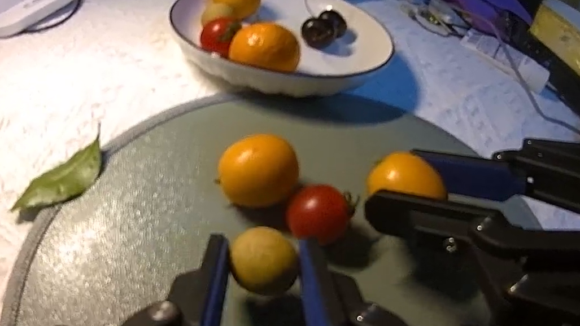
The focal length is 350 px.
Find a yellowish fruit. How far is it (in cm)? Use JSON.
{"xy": [262, 260], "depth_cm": 10.9}
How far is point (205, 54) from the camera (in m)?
0.199
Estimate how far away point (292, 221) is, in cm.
14.2
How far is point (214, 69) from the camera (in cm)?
20.8
